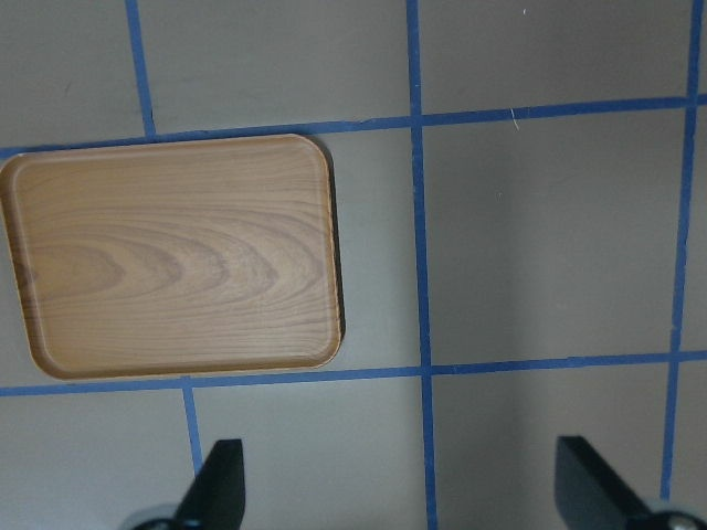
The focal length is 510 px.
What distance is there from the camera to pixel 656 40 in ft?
1.430

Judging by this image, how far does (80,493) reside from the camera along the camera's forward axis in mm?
546

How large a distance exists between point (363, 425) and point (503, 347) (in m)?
0.161

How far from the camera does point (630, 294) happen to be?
48.3 cm

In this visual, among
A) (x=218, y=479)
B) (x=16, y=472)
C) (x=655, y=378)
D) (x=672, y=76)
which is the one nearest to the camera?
(x=218, y=479)

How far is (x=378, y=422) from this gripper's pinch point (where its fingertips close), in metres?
0.373

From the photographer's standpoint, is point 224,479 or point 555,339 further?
point 555,339

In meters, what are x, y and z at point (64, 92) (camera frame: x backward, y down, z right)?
(-0.460, -0.155, -0.265)

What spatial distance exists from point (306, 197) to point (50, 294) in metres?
0.271

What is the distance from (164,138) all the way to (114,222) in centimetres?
9.4

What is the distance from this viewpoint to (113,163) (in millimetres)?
471

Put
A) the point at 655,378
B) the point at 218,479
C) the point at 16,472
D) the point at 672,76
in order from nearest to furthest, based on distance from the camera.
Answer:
1. the point at 218,479
2. the point at 672,76
3. the point at 655,378
4. the point at 16,472

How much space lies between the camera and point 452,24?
0.438 m

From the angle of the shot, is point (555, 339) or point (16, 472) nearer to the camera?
point (555, 339)

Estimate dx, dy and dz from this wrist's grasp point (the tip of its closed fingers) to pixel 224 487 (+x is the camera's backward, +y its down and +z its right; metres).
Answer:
(0.034, -0.003, -0.045)

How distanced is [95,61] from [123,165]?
93 millimetres

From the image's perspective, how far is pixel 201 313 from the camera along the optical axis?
0.499m

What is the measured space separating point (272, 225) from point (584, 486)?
15.25 inches

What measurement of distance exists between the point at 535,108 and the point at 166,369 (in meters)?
0.430

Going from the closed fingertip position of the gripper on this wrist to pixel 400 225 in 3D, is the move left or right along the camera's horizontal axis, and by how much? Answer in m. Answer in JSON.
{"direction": "right", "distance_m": 0.027}

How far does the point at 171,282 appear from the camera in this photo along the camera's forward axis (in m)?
0.493

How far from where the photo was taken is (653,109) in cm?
44.8

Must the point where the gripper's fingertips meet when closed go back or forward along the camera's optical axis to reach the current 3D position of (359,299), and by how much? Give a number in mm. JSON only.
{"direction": "forward", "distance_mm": 332}

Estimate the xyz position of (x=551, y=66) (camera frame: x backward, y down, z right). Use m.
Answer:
(-0.443, -0.171, 0.168)

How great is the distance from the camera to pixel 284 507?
543 mm

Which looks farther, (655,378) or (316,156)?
(655,378)

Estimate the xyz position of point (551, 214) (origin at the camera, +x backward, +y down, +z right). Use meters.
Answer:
(-0.470, -0.045, 0.178)
